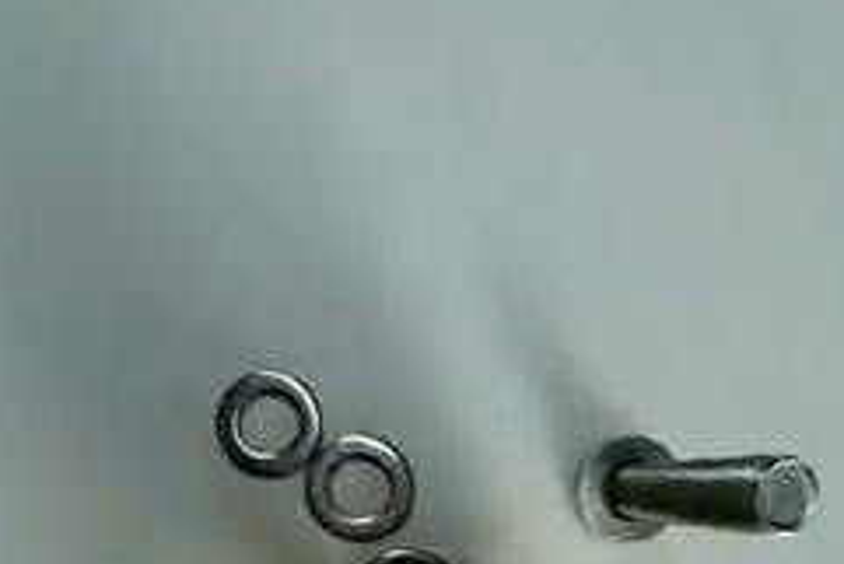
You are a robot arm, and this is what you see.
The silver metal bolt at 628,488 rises 6.0 centimeters from the table.
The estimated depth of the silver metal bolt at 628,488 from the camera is 11.5 centimeters.
